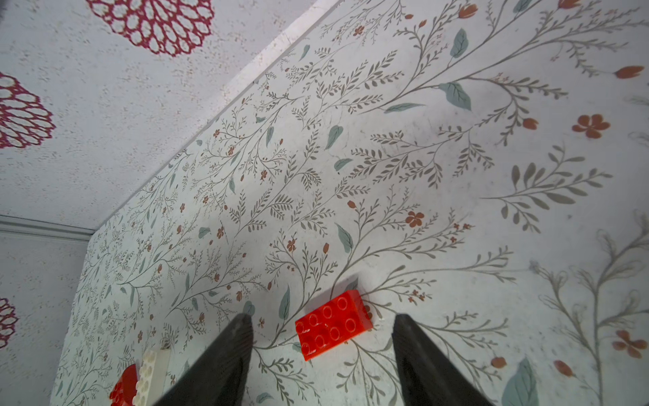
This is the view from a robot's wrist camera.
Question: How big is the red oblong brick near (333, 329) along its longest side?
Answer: 6.6cm

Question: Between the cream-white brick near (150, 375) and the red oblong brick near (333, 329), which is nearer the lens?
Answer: the red oblong brick

